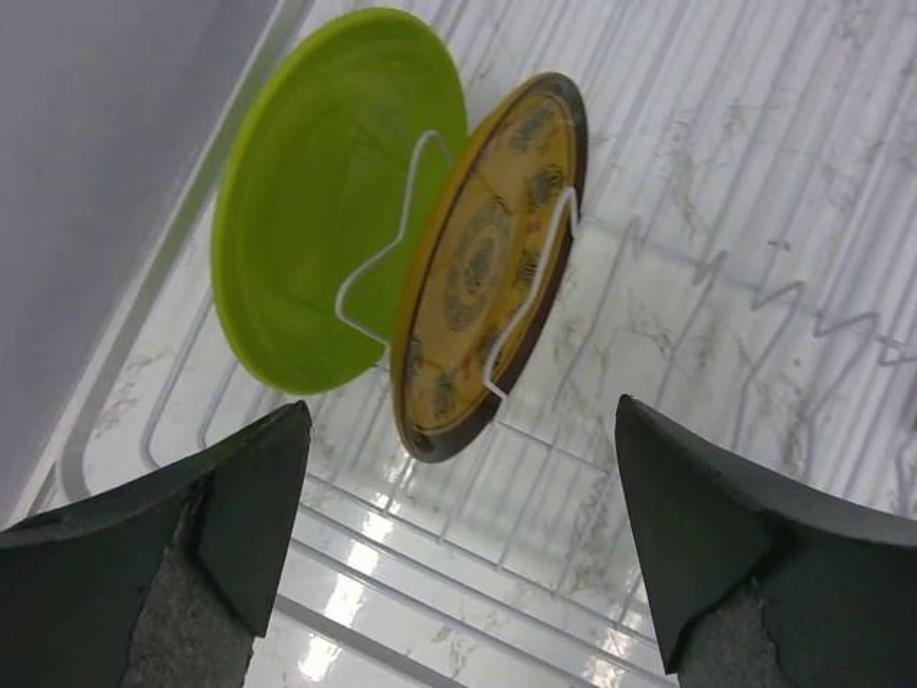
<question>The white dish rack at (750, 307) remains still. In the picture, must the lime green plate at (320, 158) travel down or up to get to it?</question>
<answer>Down.</answer>
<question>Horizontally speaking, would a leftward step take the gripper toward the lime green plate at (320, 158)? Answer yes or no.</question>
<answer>Yes.</answer>
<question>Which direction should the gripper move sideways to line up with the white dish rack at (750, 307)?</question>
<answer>Right.</answer>
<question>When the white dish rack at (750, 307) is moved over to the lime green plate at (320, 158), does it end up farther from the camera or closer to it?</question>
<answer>Closer.</answer>
